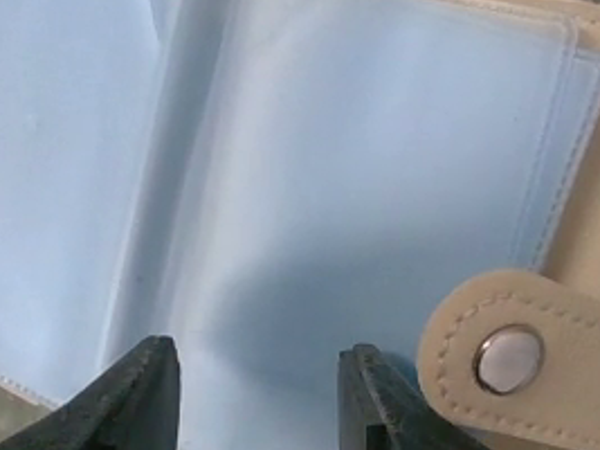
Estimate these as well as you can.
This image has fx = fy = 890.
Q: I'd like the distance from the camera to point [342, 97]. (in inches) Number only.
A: 5.9
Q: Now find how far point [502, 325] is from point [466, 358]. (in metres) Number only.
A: 0.008
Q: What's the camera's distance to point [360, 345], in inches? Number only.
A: 5.8
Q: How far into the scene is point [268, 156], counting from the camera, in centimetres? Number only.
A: 15.6
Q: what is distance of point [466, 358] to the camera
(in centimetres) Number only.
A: 13.3
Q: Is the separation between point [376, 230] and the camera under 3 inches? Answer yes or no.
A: no
